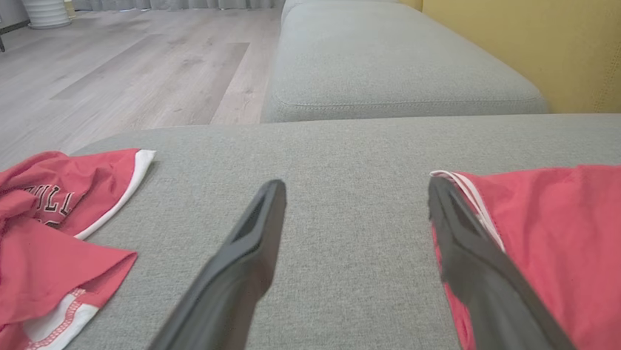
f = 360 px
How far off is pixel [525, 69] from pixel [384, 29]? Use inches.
That's roughly 15.1 inches.
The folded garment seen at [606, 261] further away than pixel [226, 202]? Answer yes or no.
No.
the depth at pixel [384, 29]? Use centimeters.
96.8 centimeters or so.
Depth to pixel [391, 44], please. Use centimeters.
82.3 centimeters.
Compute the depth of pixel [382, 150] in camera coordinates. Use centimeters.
The camera is 40.0 centimeters from pixel [382, 150].
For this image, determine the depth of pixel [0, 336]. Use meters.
Looks like 0.225 meters.
